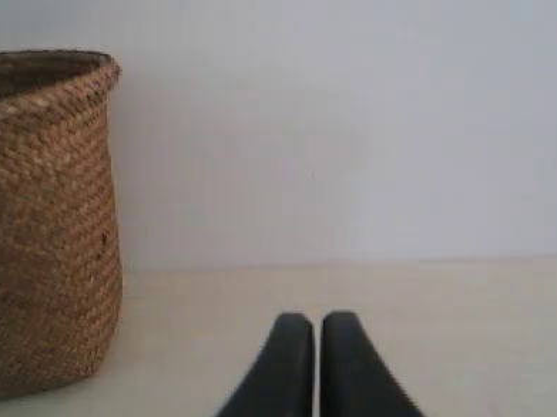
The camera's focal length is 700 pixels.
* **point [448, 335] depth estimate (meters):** 0.589
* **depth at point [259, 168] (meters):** 0.672
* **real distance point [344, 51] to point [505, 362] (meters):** 0.293
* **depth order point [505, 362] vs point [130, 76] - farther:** point [130, 76]
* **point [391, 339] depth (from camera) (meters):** 0.590
